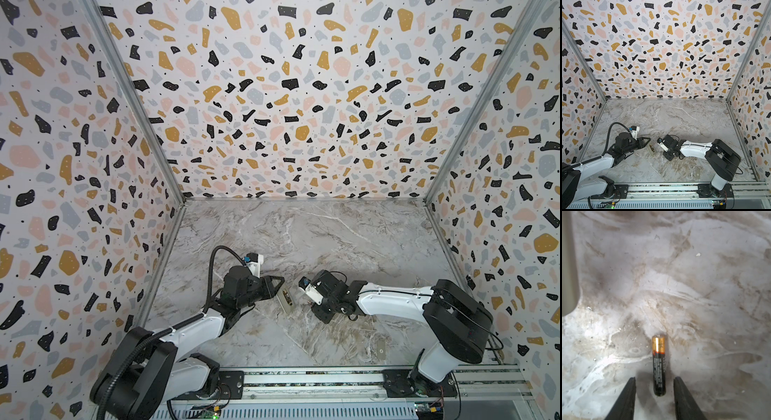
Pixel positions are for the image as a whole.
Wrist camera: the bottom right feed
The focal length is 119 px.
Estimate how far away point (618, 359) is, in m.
0.10
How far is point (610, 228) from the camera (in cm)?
9.9
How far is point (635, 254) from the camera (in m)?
0.10
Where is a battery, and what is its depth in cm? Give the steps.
Pixel: (659, 365)
Edge pixels: (658, 335), (659, 396)
Apparent size = sqrt((659 - 658)^2 + (396 - 335)^2) = 61 px
Physical size ≈ 4.6 cm
Distance from the camera = focal length * physical size / apparent size = 119 * 4.6 / 61 = 9.0 cm
